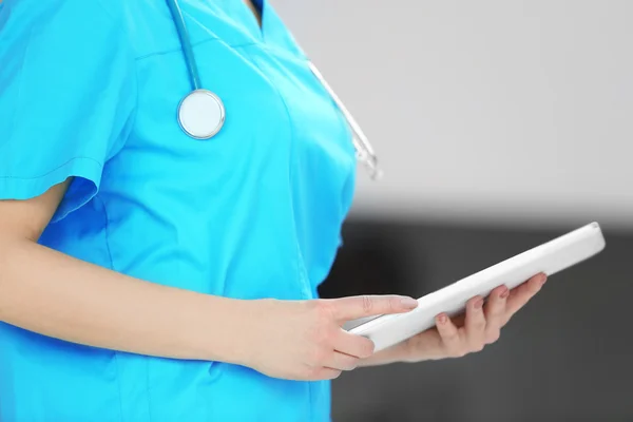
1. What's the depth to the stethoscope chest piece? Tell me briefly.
The stethoscope chest piece lies at roughly 1.090 meters from the camera.
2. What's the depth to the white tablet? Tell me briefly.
The white tablet lies at roughly 1.179 meters from the camera.
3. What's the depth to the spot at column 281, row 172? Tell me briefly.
The spot at column 281, row 172 lies at roughly 1.135 meters from the camera.
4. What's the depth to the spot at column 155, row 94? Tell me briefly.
The spot at column 155, row 94 lies at roughly 1.080 meters from the camera.
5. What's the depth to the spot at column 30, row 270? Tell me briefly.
The spot at column 30, row 270 lies at roughly 1.014 meters from the camera.
